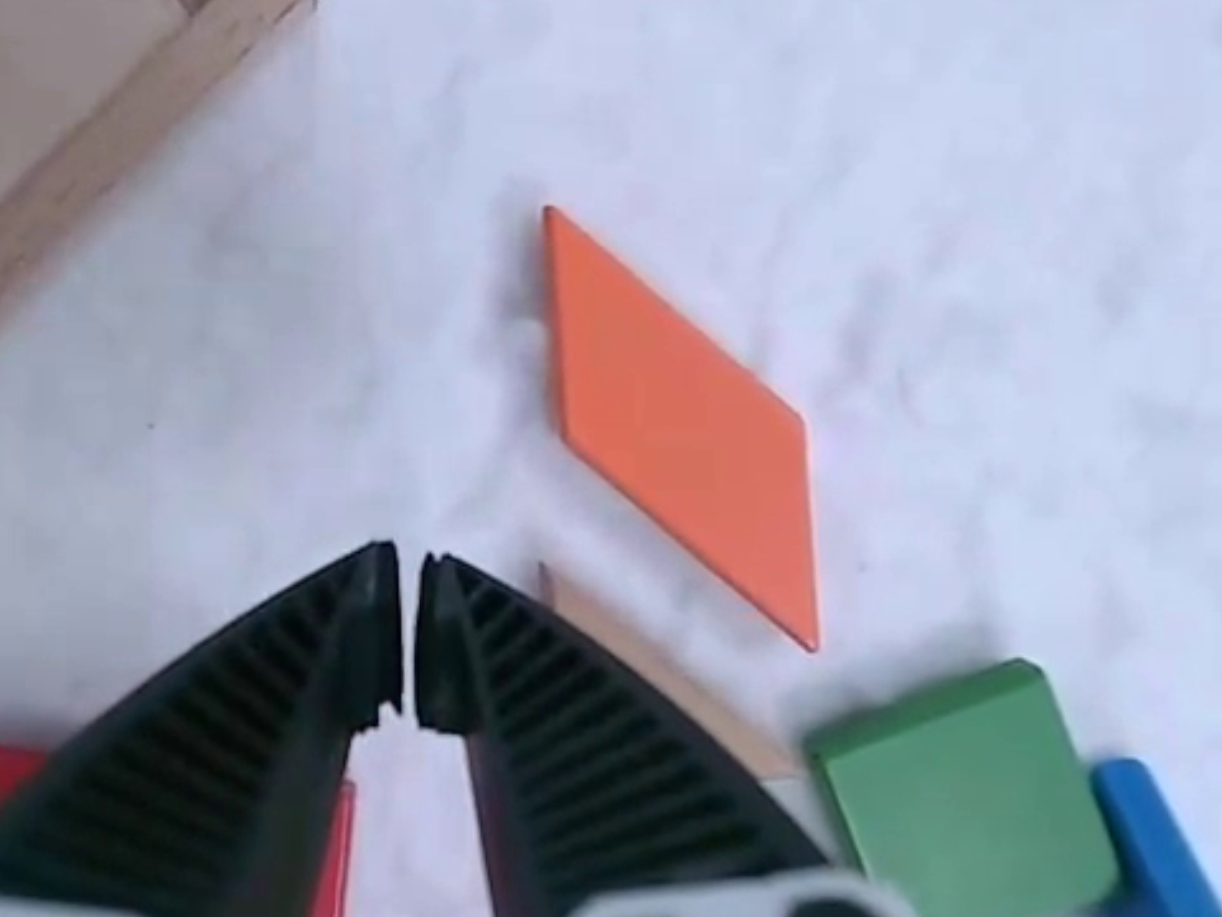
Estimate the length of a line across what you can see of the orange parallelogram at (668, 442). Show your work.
True size ≈ 2.6 cm
Endpoints: (622, 497), (740, 361)
Apparent size = √((740 - 622)² + (497 - 361)²) = 180 px
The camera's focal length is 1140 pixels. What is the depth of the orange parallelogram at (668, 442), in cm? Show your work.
Depth = focal length · true size / apparent size = 1140 · 2.6 / 180 = 16.5 cm
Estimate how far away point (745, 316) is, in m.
0.173
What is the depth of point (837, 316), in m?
0.174
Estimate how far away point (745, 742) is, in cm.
17.0
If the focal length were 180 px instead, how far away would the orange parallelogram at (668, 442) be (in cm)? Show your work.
Depth = focal length · true size / apparent size = 180 · 2.6 / 180 = 2.6 cm
